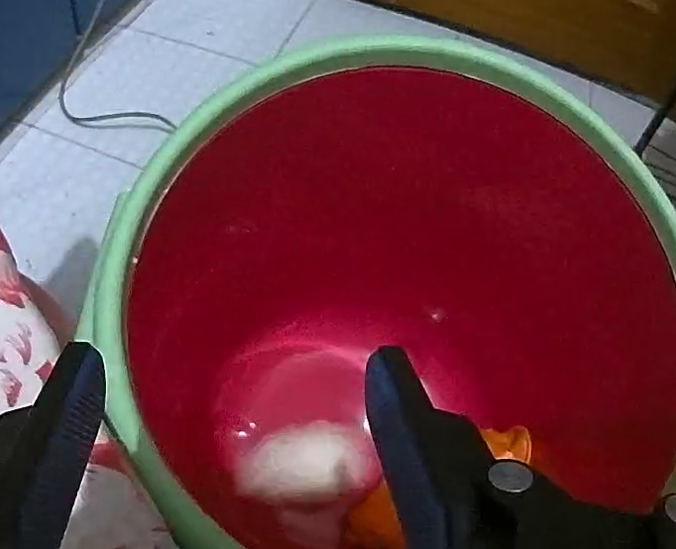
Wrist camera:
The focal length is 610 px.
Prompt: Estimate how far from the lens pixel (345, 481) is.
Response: 40.3 cm from the camera.

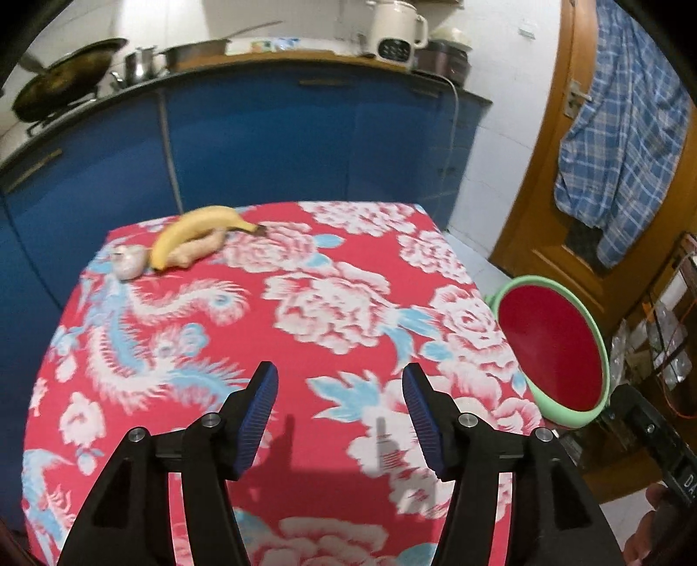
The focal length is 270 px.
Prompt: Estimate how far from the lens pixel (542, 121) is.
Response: 71.1 cm from the camera.

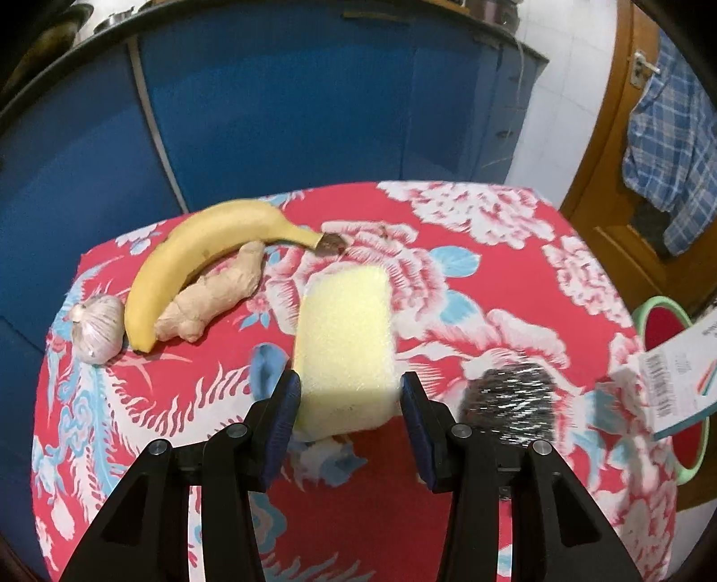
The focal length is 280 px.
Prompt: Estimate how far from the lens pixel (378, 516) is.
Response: 10.1 cm from the camera.

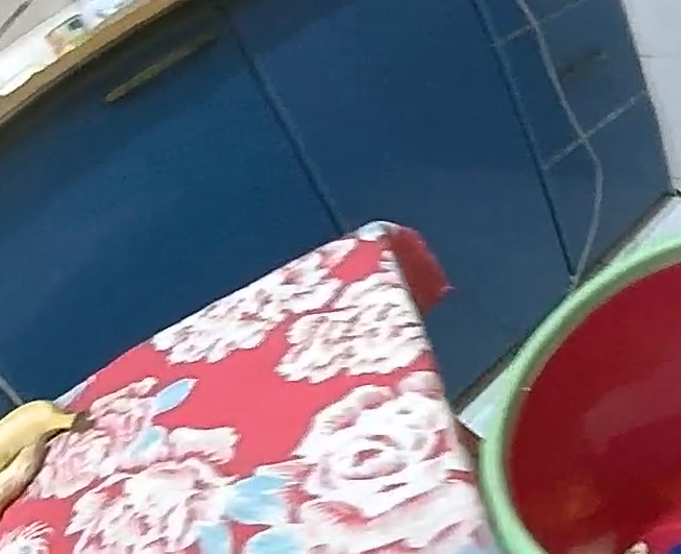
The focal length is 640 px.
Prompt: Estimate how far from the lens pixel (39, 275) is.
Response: 68.6 cm from the camera.

